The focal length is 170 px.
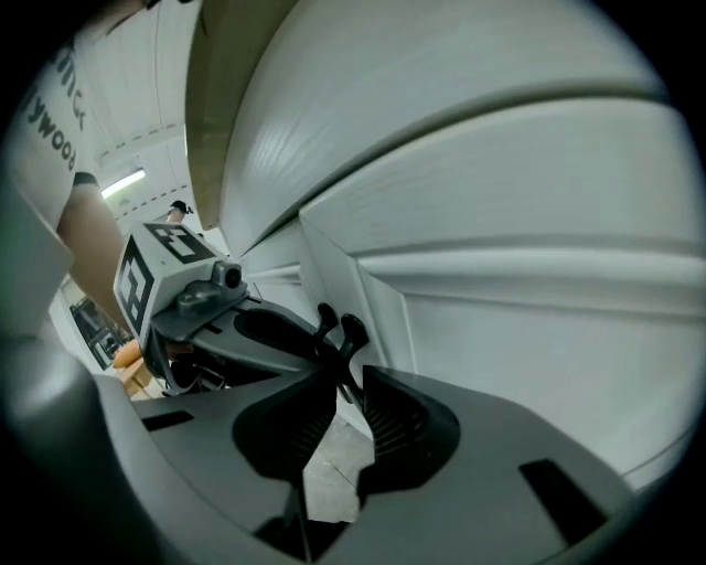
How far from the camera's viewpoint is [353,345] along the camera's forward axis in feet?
0.32

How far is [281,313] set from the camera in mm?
154

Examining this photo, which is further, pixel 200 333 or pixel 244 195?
pixel 244 195

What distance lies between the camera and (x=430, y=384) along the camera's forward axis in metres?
0.08

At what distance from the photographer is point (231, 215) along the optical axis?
18.4cm

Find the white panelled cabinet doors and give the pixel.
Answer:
(531,319)

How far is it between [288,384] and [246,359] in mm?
37

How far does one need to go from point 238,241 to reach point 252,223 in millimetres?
98

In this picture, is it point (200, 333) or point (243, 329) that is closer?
point (200, 333)

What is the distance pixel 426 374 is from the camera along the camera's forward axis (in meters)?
0.09

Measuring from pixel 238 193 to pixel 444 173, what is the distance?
0.571 feet

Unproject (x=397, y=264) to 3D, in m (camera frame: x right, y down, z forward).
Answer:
(0.017, -0.008, 0.059)

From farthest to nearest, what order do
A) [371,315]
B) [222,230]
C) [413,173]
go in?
[222,230]
[371,315]
[413,173]

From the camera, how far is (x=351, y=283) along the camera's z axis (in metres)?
0.08

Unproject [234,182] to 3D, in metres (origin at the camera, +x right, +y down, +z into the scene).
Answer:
(-0.113, -0.101, 0.128)

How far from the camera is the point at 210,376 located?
9.4 cm

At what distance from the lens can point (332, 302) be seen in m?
0.11

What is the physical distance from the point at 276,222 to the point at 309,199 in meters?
0.04
